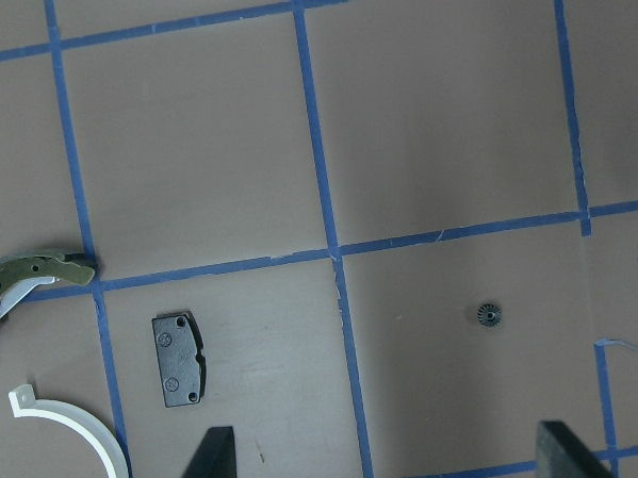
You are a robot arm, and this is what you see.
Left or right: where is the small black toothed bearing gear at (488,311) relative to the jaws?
It's right for the small black toothed bearing gear at (488,311).
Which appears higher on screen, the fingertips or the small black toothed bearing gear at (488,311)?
The small black toothed bearing gear at (488,311) is higher in the image.
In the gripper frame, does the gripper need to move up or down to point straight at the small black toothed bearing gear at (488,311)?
To aim directly at the small black toothed bearing gear at (488,311), the end effector must shift, in its own frame, down.
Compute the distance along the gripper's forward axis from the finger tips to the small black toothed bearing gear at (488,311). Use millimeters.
317 mm forward.
